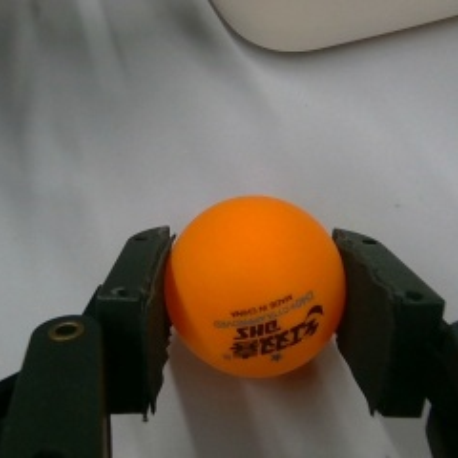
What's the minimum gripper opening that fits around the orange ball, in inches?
About 1.2 inches.
